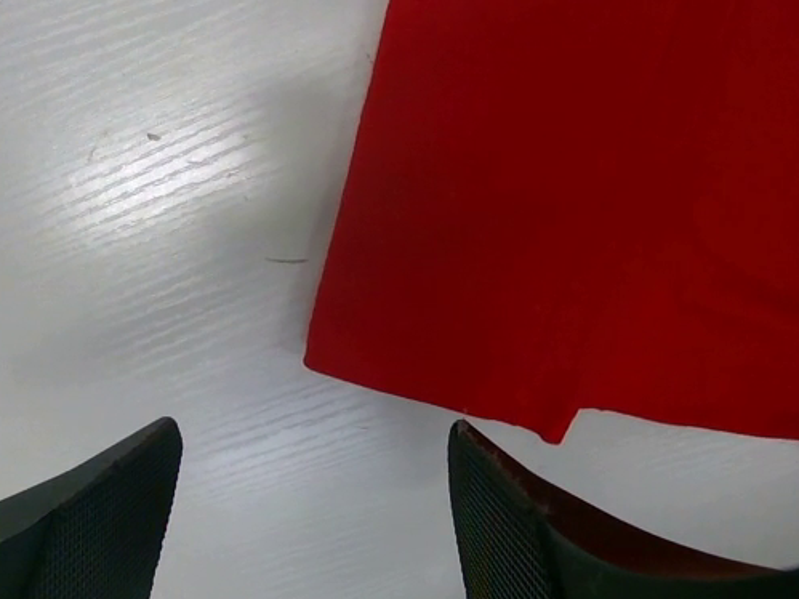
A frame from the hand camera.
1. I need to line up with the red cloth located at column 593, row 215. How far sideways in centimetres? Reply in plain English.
Around 9.3 centimeters to the right.
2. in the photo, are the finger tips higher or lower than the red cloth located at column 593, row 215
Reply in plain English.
The finger tips are lower in the photo.
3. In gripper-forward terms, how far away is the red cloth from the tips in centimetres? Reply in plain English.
Approx. 9.2 centimeters.
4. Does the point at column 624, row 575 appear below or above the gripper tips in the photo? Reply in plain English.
The point at column 624, row 575 appears below the gripper tips in the photo.
